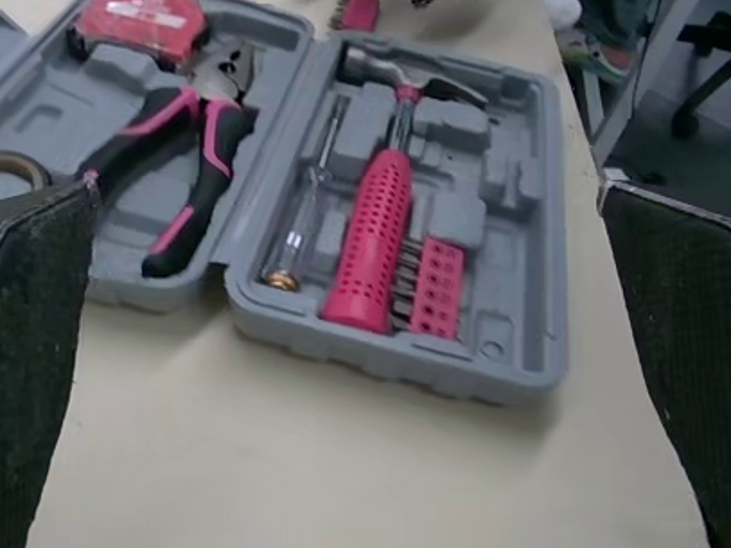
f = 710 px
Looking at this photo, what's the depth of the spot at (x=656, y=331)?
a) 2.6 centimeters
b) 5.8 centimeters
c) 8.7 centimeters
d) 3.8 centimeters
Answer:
c)
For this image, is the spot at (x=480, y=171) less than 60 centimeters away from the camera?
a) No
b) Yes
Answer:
b)
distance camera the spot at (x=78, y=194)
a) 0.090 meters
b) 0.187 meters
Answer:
a)
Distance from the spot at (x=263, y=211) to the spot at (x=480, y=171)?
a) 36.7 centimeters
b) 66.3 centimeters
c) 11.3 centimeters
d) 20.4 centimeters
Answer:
c)
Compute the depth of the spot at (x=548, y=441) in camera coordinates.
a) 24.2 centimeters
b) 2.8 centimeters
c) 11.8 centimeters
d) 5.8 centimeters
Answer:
a)
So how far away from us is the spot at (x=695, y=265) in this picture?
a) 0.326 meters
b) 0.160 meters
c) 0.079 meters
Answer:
c)
